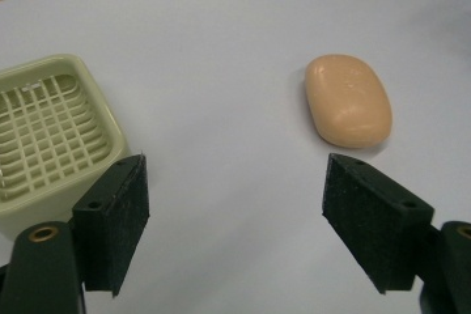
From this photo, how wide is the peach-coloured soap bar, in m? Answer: 0.054 meters
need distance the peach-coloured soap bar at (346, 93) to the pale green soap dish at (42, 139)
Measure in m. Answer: 0.213 meters
